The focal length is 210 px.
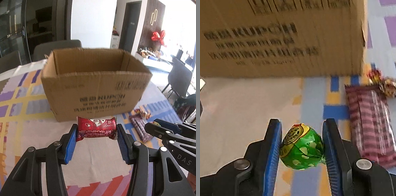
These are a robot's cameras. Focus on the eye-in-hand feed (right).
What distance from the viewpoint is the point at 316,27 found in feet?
0.563

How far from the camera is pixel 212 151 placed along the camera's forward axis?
232 mm

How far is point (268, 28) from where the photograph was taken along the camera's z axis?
0.589 ft

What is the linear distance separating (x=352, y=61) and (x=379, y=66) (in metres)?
0.049

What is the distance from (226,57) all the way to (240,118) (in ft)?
0.244

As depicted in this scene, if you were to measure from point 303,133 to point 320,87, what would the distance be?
0.445 ft

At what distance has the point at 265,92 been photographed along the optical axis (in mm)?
255

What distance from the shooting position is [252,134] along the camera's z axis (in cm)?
23.2

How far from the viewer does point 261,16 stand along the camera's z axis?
16.6 centimetres

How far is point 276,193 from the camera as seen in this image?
0.194 meters

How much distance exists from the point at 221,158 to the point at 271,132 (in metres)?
0.154

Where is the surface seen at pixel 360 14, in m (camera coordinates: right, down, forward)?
(0.050, -0.066, 0.152)

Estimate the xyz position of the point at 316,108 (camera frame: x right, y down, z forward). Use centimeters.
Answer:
(2.1, 1.1, 23.0)

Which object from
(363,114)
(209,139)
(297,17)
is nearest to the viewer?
(297,17)

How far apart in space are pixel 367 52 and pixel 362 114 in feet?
0.290

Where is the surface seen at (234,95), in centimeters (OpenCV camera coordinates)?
(-8.3, -0.2, 26.4)

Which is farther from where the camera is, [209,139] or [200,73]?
[200,73]

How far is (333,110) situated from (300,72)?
0.191 ft

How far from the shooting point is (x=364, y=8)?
14.9cm

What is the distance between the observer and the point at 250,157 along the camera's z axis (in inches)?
3.40

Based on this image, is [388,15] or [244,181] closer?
[244,181]

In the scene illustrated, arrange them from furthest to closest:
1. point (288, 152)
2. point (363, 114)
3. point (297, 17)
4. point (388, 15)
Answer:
point (388, 15)
point (363, 114)
point (297, 17)
point (288, 152)

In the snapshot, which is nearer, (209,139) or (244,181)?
(244,181)
